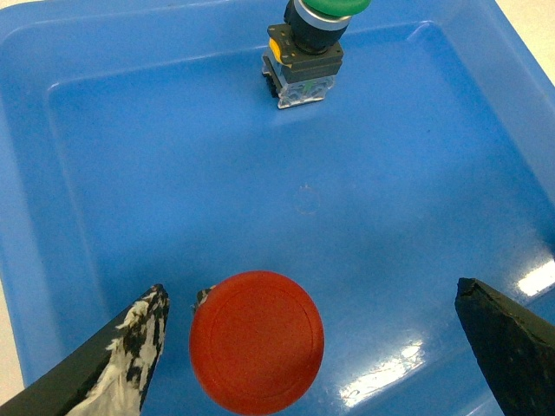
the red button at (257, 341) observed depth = 9.5 cm.
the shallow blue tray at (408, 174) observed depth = 22.0 cm.
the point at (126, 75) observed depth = 19.6 cm.
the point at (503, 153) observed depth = 24.9 cm.
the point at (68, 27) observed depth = 17.1 cm.
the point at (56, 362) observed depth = 12.2 cm.
